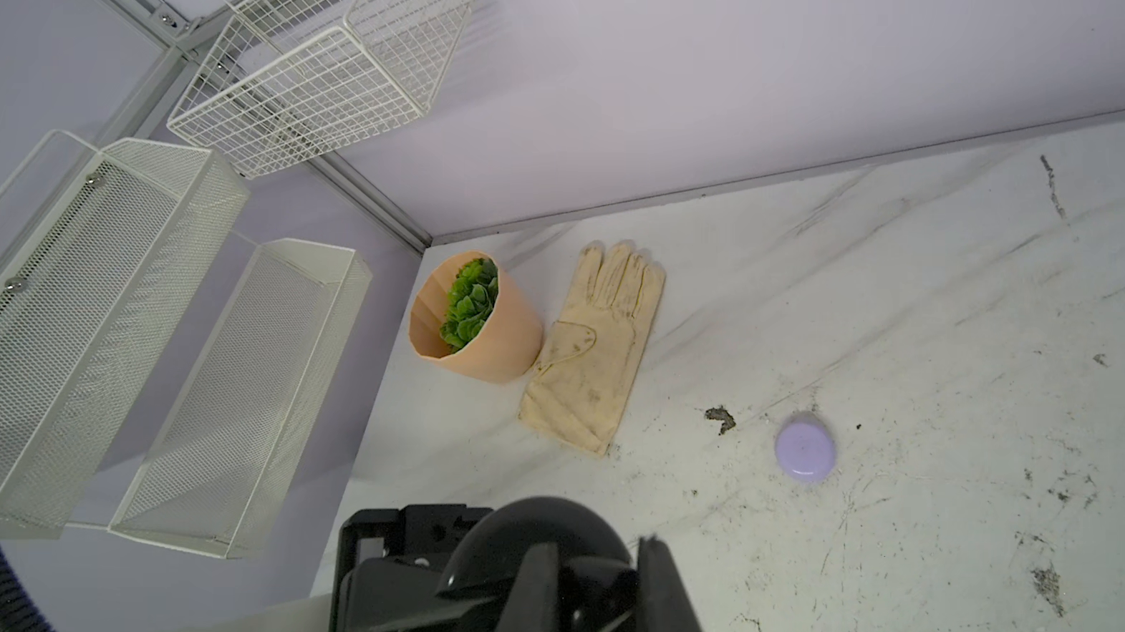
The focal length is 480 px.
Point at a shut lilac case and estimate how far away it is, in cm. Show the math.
Position in the image: (805, 448)
Edges: (785, 471), (827, 429)
Apparent size = sqrt((827 - 785)**2 + (471 - 429)**2) = 59 px
Physical size ~ 5.1 cm
Distance from the camera = focal length * physical size / apparent size = 480 * 5.1 / 59 = 41.5 cm
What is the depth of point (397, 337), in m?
0.820
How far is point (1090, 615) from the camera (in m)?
0.325
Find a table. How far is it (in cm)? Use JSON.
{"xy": [992, 294], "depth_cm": 43.4}
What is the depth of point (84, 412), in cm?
38.0
